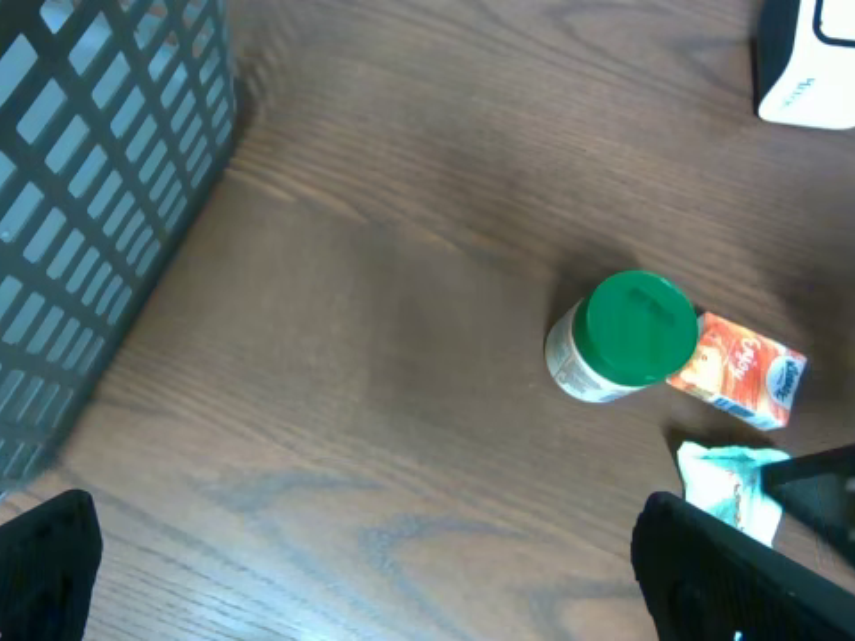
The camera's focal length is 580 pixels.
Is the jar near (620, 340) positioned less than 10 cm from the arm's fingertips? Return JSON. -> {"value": false}
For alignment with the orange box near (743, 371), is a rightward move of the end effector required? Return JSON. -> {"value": true}
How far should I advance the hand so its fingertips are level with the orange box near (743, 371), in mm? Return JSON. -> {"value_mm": 255}
